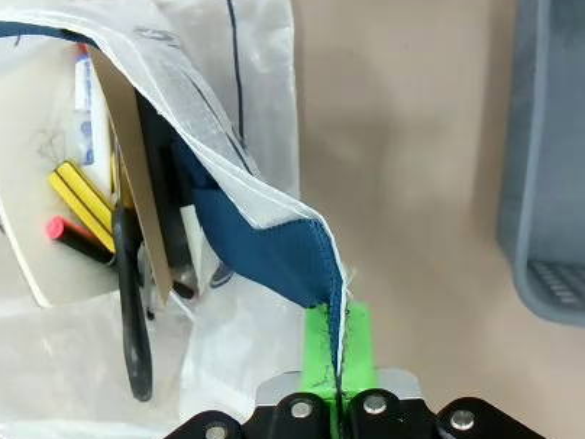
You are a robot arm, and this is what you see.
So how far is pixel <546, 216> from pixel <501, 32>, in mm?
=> 133 millimeters
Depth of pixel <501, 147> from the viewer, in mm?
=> 338 millimeters
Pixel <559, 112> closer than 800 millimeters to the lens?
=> yes
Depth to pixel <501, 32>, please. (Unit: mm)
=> 334 millimeters
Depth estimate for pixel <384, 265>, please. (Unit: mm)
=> 357 millimeters
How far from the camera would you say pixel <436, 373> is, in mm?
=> 352 millimeters
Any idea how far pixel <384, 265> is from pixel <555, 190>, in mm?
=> 132 millimeters
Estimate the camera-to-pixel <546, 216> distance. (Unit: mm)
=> 332 millimeters
